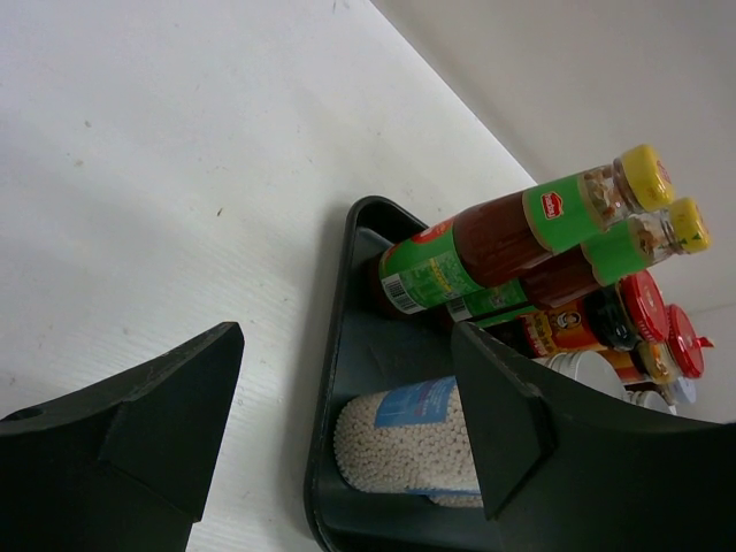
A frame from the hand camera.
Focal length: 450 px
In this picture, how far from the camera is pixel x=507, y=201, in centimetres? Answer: ~25.9 centimetres
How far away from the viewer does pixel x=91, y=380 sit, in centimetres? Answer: ~19.5 centimetres
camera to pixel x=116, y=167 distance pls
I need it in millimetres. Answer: ~232 millimetres
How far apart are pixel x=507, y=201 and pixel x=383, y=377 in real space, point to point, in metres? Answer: ~0.143 metres
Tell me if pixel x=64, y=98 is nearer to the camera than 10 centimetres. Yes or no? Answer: no
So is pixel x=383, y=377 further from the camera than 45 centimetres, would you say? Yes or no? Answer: no
